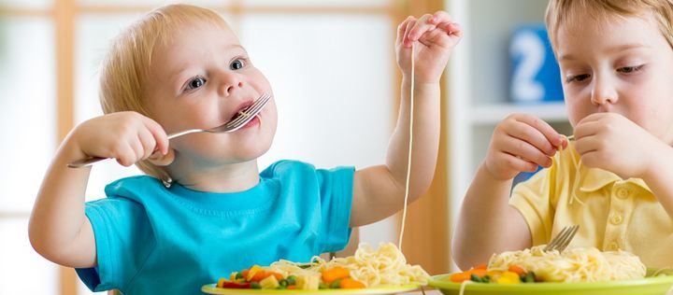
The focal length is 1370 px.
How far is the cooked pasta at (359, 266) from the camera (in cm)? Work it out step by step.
Edge pixels: (284, 283), (427, 273)
True size ≈ 11.6 cm
Size in the image = √((427 - 284)² + (283 - 273)²) = 143 px
Distance = focal length × true size / size in the image = 1370 × 11.6 / 143 = 111.1 cm
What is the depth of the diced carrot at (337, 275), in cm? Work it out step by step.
Edge pixels: (321, 279), (348, 270)
True size ≈ 2.3 cm
Size in the image = √((348 - 321)² + (279 - 270)²) = 28 px
Distance = focal length × true size / size in the image = 1370 × 2.3 / 28 = 112.5 cm
